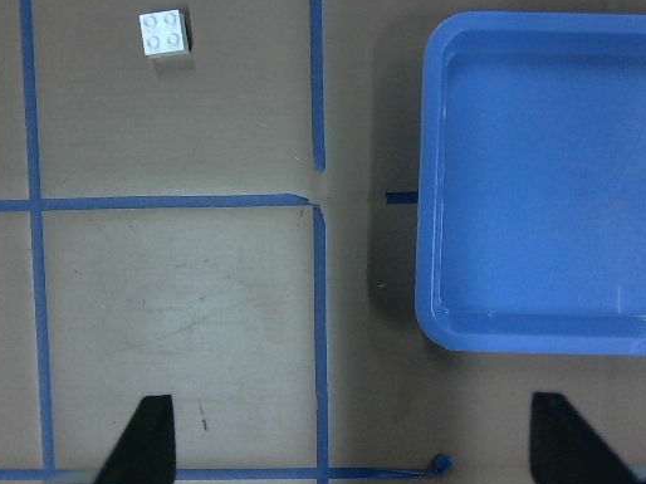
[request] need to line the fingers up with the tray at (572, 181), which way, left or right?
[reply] Right
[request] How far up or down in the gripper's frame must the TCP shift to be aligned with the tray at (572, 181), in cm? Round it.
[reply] 3 centimetres up
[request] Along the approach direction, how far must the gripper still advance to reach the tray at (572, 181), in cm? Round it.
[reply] 32 centimetres
